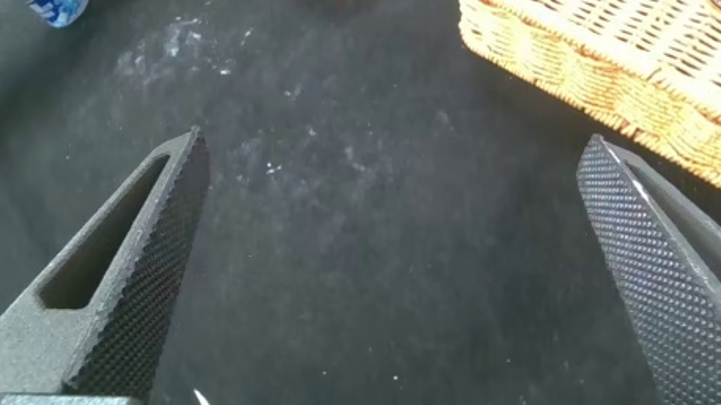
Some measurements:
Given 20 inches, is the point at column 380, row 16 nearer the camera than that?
yes

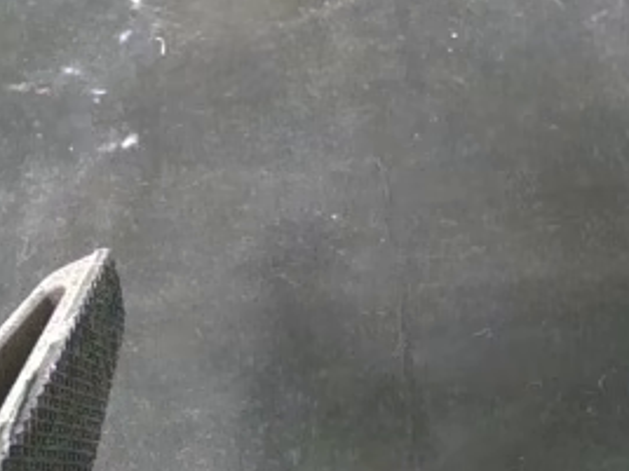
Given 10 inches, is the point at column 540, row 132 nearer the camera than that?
yes

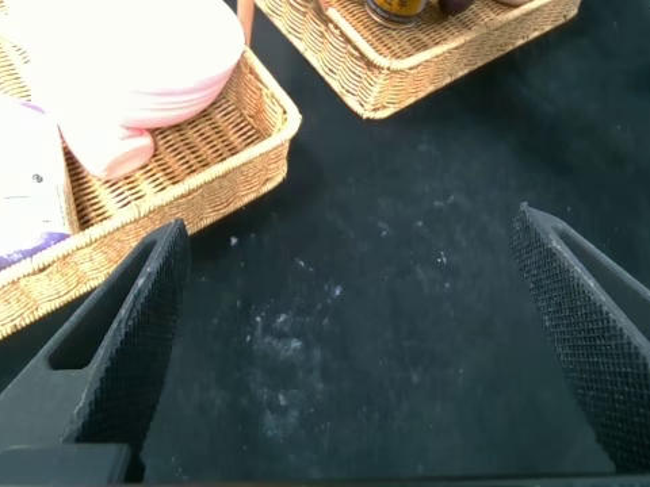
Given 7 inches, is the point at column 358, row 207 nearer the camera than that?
no

